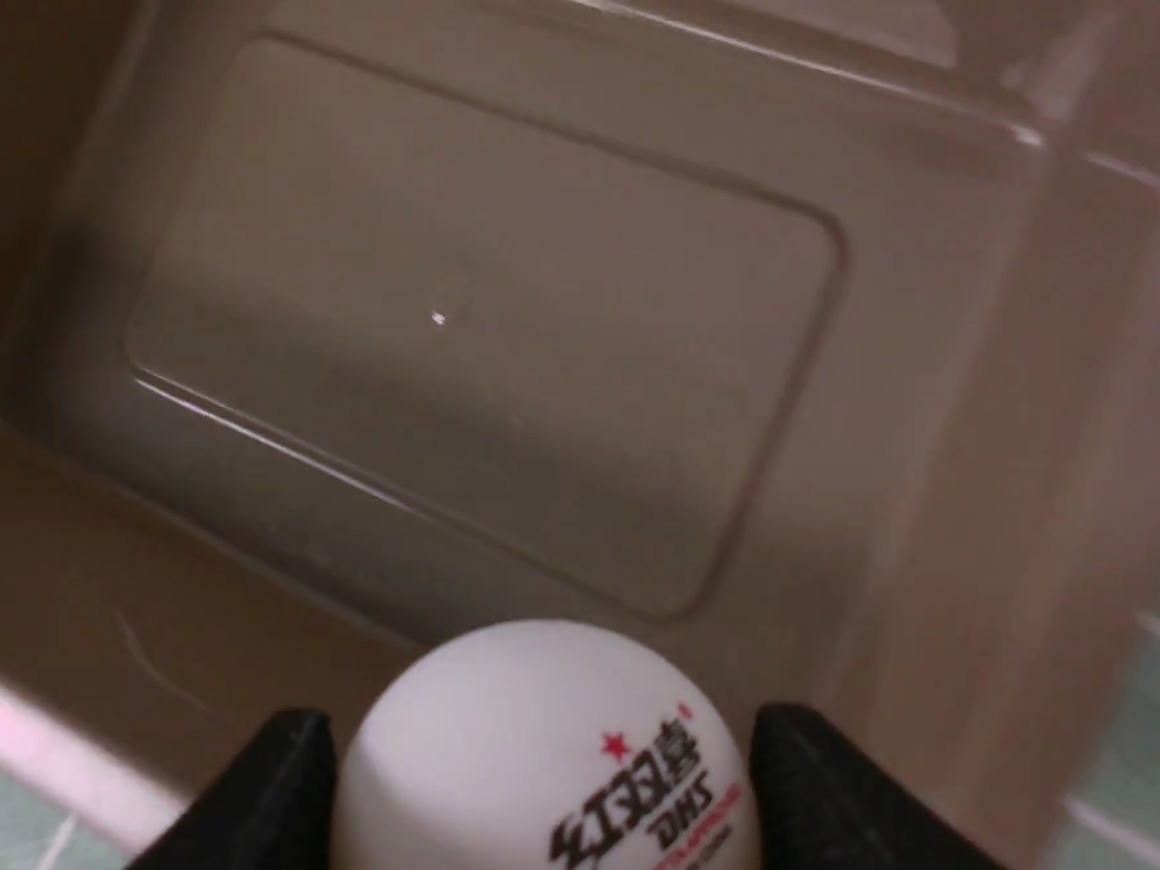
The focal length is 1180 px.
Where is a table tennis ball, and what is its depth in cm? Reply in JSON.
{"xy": [543, 819], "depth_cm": 9.5}
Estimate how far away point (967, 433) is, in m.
0.260
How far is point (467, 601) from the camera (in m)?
0.299
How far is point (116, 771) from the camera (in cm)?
22.1
